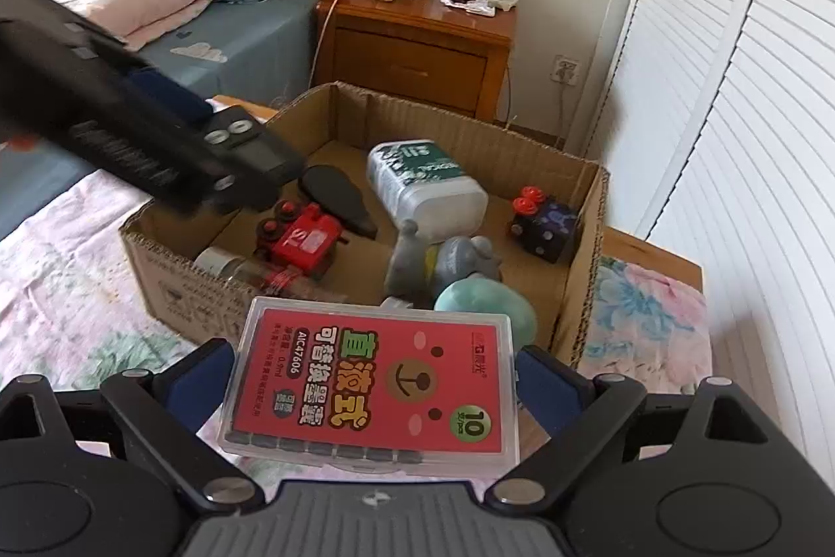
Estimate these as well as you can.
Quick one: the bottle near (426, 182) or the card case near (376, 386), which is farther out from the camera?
the bottle
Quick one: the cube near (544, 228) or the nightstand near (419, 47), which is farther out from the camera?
the nightstand
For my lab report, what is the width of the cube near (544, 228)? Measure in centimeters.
roughly 5.2 cm
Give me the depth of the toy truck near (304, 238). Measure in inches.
roughly 12.1 in
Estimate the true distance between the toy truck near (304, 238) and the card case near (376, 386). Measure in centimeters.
roughly 18.3 cm
